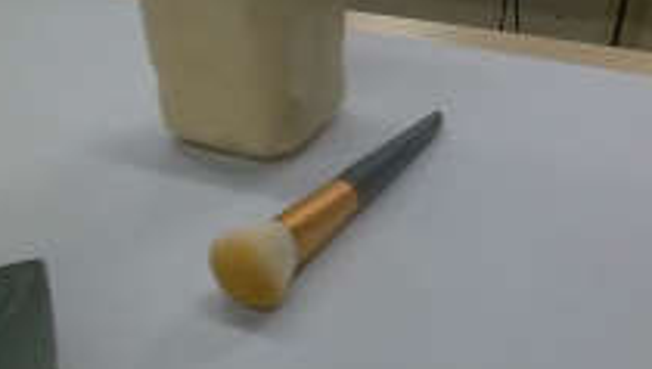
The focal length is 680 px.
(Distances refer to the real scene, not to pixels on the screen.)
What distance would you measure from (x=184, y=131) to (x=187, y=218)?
6.6 centimetres

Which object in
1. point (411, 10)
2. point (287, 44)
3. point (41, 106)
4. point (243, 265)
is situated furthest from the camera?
point (411, 10)

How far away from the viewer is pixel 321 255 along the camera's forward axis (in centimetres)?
27.2

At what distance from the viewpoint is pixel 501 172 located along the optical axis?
32.3 cm

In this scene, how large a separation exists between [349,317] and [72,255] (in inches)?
4.77

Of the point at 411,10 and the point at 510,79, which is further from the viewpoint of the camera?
the point at 411,10

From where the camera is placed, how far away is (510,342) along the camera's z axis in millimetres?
226

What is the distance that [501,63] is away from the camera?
440 millimetres

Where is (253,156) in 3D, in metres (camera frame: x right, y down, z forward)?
(-0.036, -0.013, 0.336)

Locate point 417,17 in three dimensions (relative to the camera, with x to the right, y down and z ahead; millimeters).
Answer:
(215, -391, 1622)

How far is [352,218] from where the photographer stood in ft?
0.96

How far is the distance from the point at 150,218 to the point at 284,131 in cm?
7.6

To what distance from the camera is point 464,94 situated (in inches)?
15.78

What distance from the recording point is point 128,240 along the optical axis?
0.28 metres

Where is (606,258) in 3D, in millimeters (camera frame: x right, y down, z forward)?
(109, 29, 262)

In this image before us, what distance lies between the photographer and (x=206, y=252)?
0.28 metres

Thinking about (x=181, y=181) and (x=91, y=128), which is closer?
(x=181, y=181)

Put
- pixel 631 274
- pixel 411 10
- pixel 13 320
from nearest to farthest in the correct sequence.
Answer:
pixel 13 320 < pixel 631 274 < pixel 411 10

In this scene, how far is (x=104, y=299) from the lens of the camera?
0.25 metres

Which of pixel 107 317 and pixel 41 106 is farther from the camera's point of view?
pixel 41 106

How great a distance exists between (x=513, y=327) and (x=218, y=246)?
0.351 feet

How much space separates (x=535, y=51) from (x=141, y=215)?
1.118 ft

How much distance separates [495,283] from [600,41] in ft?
4.57
